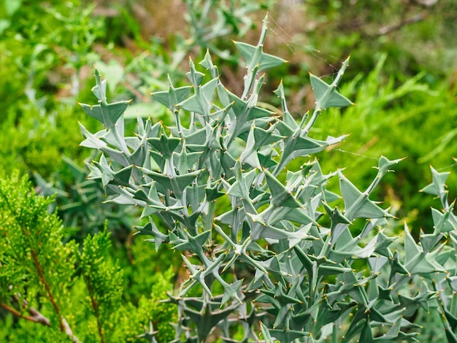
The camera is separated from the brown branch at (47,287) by 651 mm.
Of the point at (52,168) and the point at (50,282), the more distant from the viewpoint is the point at (52,168).
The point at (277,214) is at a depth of 562 mm.
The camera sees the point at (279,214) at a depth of 561 mm.
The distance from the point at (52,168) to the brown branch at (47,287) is 215 mm.
